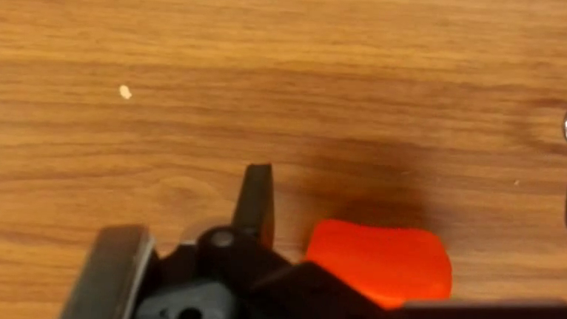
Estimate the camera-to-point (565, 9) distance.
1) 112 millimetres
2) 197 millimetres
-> 2) 197 millimetres
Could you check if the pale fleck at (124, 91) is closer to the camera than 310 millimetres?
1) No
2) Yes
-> 2) Yes
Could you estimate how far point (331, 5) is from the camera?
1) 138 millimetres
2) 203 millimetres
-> 2) 203 millimetres
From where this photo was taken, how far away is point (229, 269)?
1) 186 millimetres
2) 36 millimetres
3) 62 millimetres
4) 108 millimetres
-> 4) 108 millimetres
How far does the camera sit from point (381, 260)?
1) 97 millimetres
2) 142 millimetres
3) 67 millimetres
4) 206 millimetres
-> 4) 206 millimetres
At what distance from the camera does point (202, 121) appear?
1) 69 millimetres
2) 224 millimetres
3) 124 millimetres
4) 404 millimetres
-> 2) 224 millimetres
